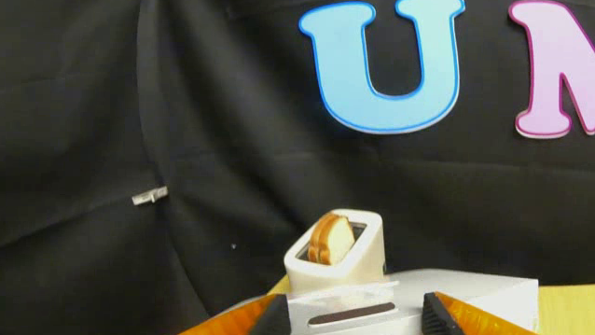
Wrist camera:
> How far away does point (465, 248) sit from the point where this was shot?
Its depth is about 54.5 centimeters.
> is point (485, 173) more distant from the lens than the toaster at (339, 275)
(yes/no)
yes
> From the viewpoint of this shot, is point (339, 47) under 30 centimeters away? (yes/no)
no
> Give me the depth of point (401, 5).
Point (401, 5) sits about 46.2 centimeters away.
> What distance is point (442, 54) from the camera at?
About 46.0 centimeters from the camera.
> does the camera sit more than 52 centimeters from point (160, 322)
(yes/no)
yes
